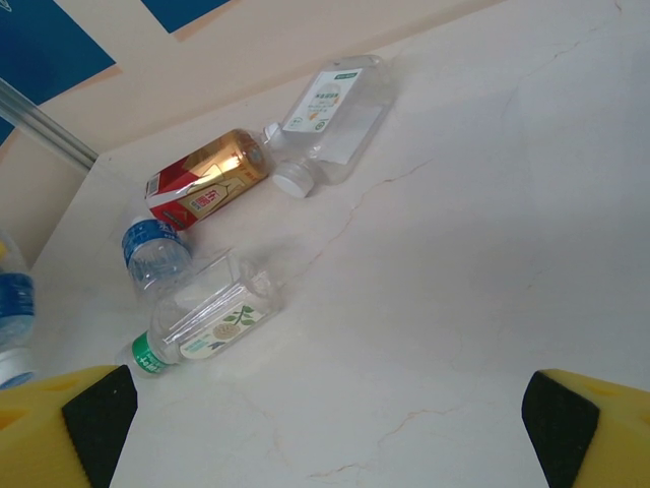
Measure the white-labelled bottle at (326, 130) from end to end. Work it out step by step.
Actual size ≈ 17.6 cm
Edges: (276, 184), (386, 67)
Apparent size = √((386 - 276)² + (184 - 67)²) = 161 px
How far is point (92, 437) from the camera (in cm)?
8.0
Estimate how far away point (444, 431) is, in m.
0.247
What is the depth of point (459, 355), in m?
0.267
